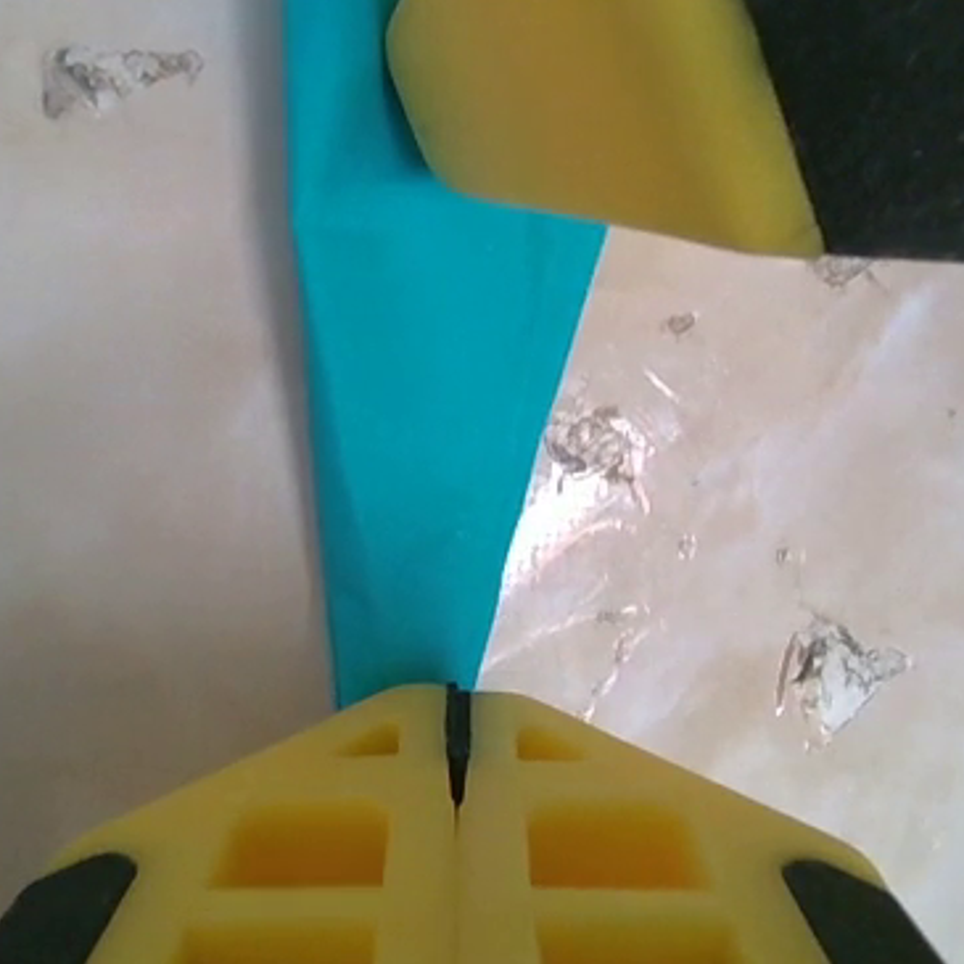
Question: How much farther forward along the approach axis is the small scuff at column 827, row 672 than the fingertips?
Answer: approximately 2.0 centimeters

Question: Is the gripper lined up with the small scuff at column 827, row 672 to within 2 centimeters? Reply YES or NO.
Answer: NO

